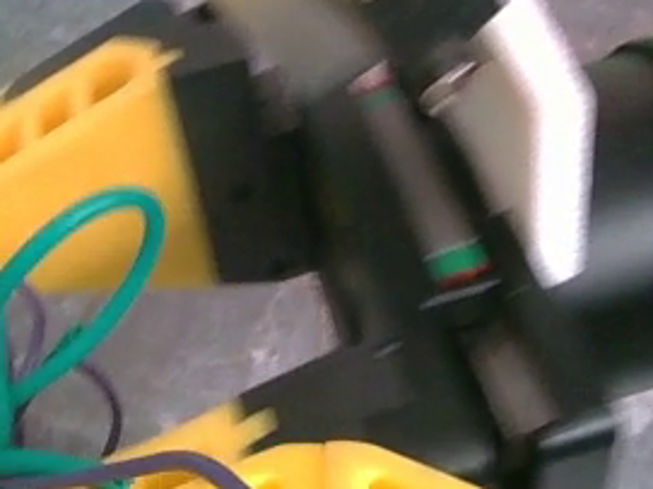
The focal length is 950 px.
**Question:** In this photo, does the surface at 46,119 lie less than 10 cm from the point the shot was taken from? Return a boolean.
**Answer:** false

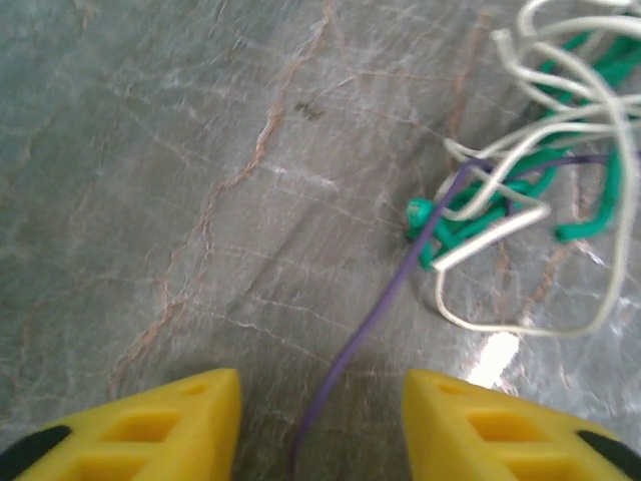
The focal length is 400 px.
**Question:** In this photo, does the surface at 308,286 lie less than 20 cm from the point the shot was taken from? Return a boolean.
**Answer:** true

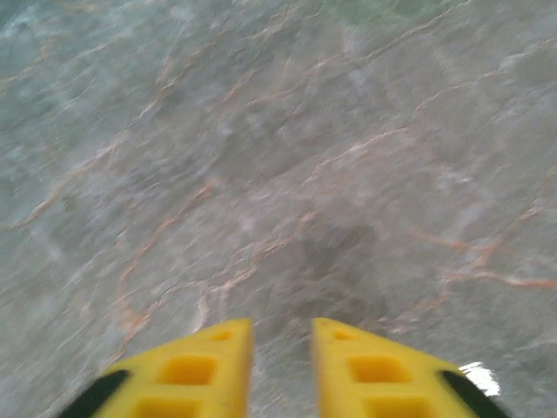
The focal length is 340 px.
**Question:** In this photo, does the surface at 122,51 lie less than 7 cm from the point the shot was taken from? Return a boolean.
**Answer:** false

